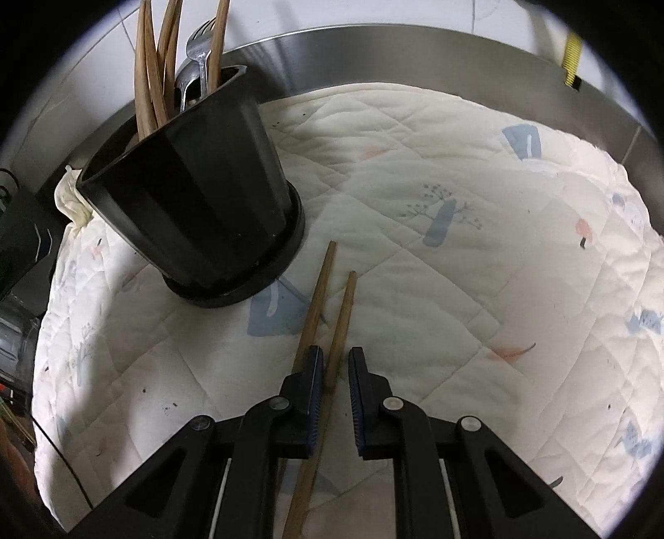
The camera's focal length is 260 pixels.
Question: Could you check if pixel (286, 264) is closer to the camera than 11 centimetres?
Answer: No.

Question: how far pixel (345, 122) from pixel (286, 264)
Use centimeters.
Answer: 14.0 centimetres.

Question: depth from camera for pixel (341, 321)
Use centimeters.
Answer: 13.2 centimetres.

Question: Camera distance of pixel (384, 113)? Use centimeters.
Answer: 17.8 centimetres.

